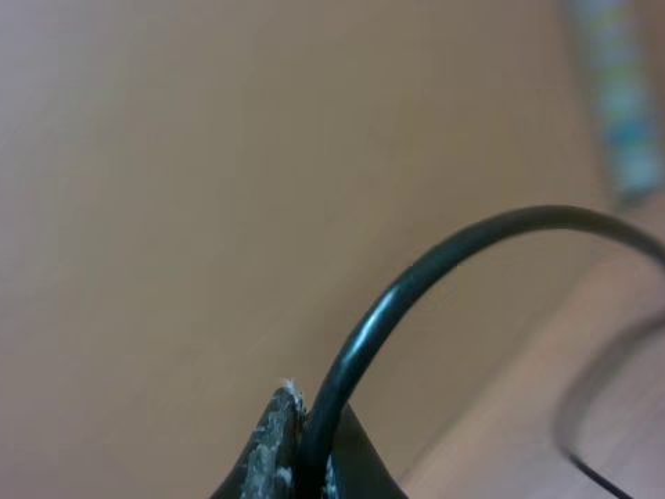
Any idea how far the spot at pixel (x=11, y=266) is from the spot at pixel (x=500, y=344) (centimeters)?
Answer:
58.0
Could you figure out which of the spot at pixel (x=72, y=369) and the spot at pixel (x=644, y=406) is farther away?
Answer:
spot at pixel (x=644, y=406)
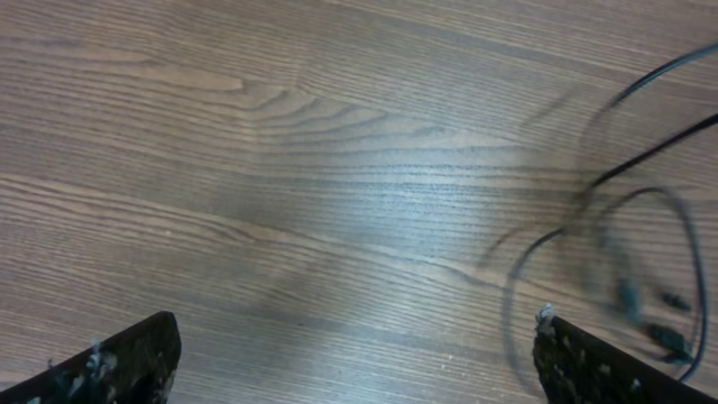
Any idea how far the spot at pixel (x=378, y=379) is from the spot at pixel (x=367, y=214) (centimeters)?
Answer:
14.7
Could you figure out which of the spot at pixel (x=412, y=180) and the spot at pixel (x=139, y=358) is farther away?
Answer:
spot at pixel (x=412, y=180)
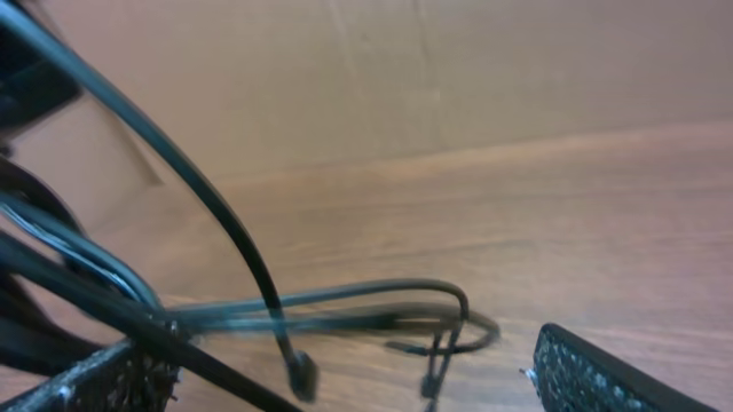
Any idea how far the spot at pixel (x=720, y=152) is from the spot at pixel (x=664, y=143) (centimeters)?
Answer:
6.1
